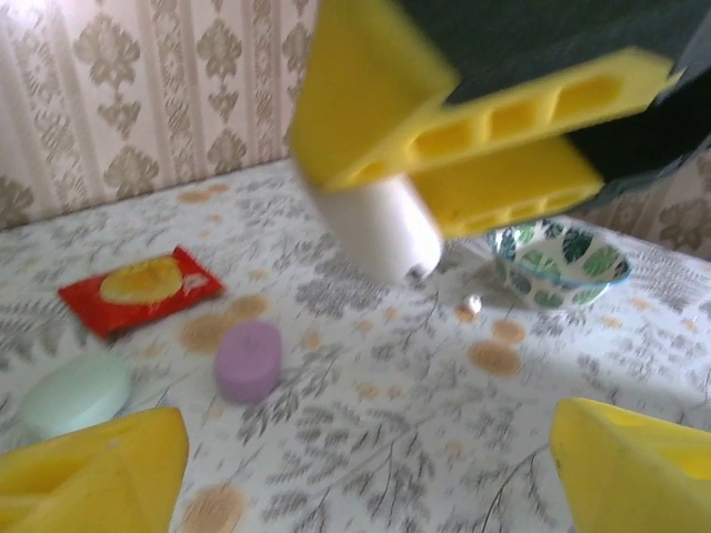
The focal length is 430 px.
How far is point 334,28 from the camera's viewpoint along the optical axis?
66mm

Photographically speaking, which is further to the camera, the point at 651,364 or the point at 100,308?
the point at 651,364

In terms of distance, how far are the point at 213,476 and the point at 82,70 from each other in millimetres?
438

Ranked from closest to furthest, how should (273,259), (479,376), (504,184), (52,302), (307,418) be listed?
(504,184), (307,418), (479,376), (52,302), (273,259)

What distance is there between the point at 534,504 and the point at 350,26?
0.849 feet

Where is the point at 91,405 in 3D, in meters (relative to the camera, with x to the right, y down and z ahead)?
(-0.149, 0.077, 0.239)

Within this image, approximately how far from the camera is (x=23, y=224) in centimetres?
45.7

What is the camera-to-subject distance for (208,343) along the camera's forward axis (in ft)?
1.05

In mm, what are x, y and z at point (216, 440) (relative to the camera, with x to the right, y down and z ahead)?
(-84, 102, 252)

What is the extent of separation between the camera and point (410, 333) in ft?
1.16

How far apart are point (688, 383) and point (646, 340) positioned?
49mm

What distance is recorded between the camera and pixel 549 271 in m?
0.43

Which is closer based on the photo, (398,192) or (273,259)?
(398,192)

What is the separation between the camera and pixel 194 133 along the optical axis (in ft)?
1.88

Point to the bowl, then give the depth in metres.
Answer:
[561,262], 0.428 metres

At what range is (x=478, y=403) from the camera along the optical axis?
29.5cm

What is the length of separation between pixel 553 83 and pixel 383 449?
9.43 inches

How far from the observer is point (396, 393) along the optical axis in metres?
0.30
